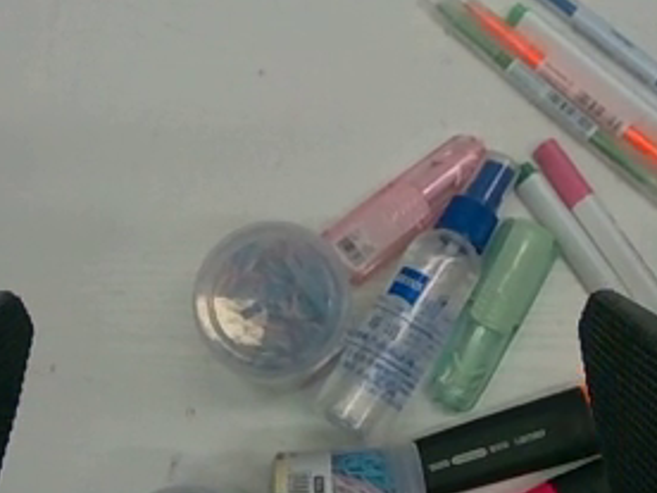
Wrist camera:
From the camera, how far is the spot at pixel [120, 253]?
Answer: 40.4 cm
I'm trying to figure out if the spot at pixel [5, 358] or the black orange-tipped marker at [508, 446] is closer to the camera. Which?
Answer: the spot at pixel [5, 358]
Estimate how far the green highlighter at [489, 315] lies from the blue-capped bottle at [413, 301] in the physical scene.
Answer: 3.7 cm
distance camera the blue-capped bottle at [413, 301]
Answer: 36.7 cm
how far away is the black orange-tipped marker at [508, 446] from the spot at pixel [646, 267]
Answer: 9.9 cm
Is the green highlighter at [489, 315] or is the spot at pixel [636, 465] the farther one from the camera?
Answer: the green highlighter at [489, 315]
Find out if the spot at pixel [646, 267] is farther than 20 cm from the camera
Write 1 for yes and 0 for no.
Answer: 1
